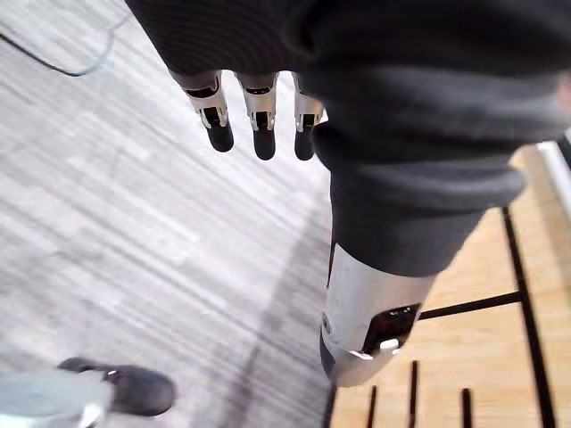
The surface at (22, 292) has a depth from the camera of 45.9 centimetres.
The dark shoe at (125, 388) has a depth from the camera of 45.4 centimetres.
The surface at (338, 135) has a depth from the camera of 6.4 centimetres.
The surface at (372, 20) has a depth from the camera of 4.5 centimetres.
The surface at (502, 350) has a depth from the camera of 36.2 centimetres.
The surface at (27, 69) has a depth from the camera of 62.6 centimetres.
